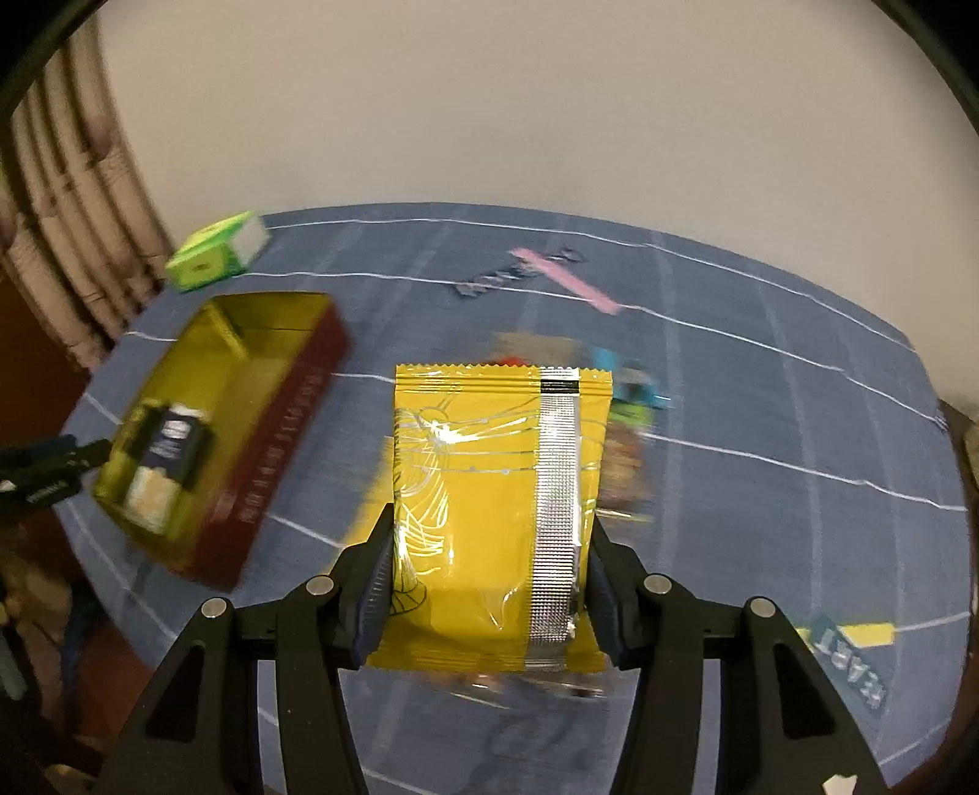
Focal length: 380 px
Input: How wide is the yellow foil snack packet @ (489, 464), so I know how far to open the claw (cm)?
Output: Approximately 5.6 centimeters.
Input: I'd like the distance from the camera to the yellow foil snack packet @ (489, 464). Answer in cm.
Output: Approximately 10.8 centimeters.
